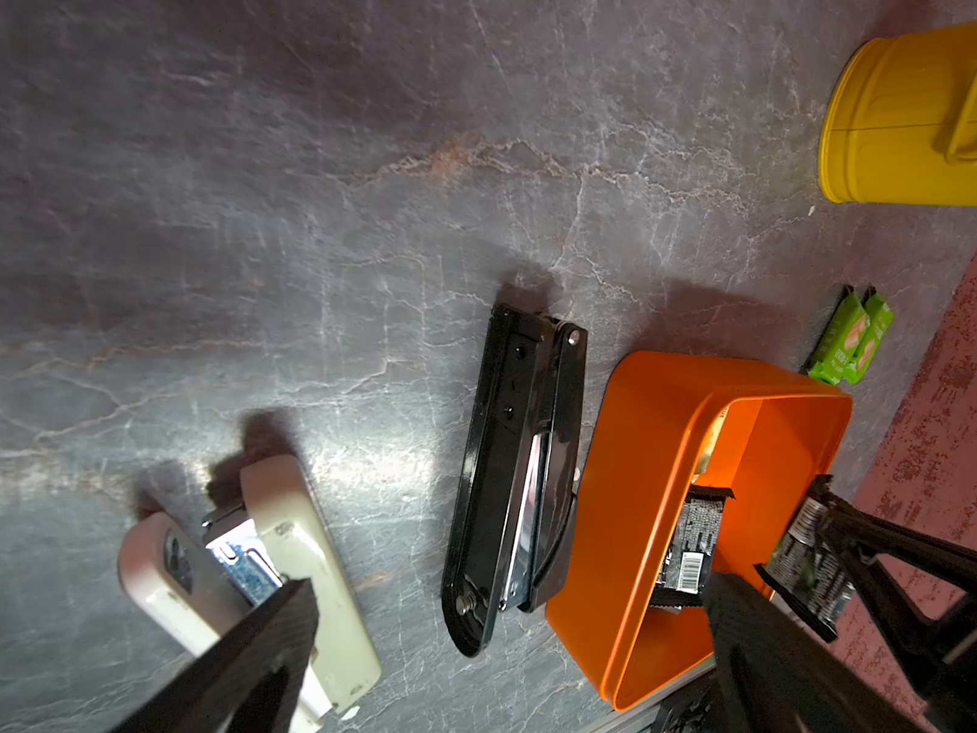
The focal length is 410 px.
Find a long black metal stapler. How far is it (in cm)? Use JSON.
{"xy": [510, 540], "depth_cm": 17.5}
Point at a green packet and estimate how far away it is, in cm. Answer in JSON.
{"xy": [877, 306], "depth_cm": 37.9}
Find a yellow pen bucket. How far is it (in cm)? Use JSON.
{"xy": [966, 110], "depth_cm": 20.5}
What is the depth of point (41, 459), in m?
0.113
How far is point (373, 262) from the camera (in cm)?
14.3
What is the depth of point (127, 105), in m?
0.101
